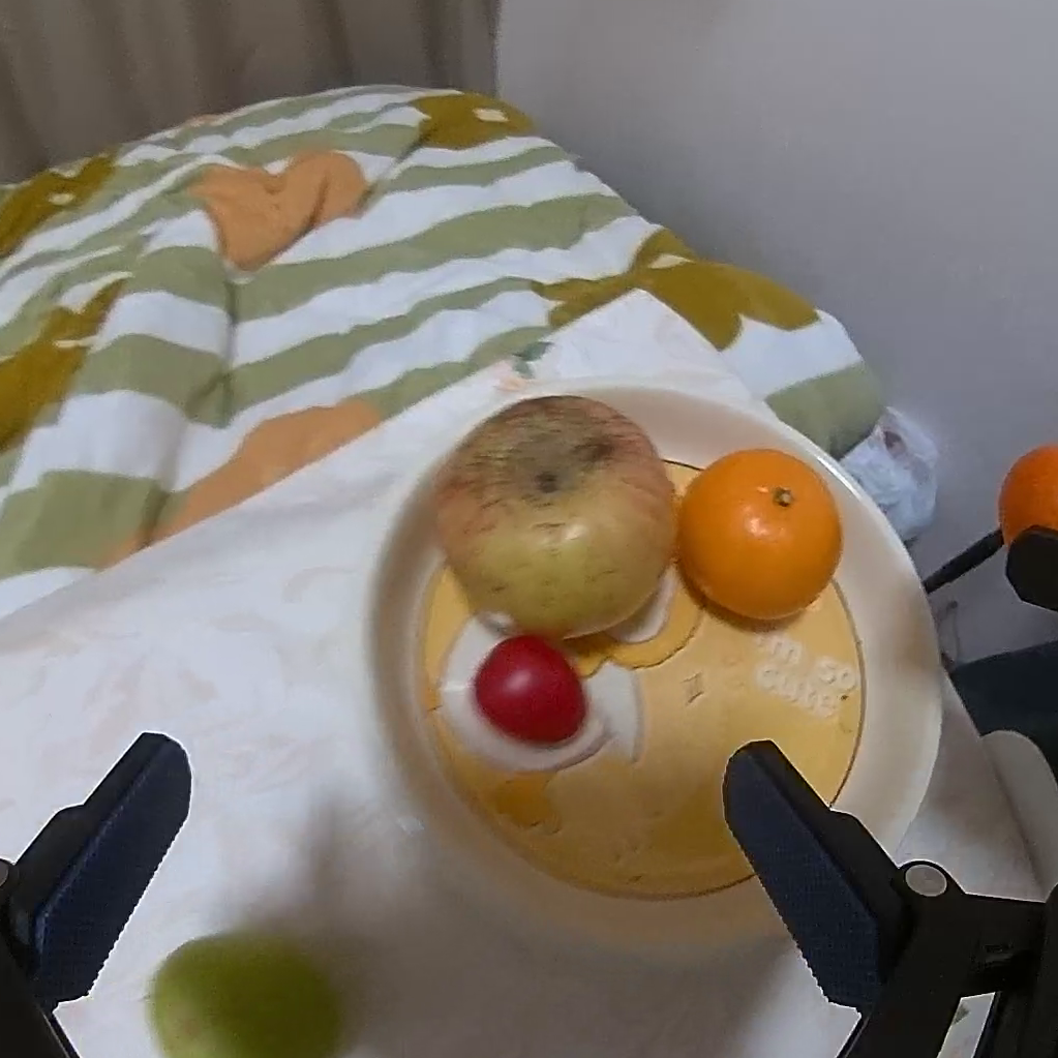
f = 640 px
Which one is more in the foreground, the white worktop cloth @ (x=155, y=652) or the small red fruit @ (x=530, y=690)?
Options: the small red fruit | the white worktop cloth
the small red fruit
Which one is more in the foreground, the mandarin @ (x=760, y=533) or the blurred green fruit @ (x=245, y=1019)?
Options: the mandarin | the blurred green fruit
the blurred green fruit
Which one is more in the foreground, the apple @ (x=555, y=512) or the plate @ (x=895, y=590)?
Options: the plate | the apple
the apple
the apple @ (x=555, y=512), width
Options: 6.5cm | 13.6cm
6.5cm
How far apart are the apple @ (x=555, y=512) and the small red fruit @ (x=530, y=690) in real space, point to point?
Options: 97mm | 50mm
50mm
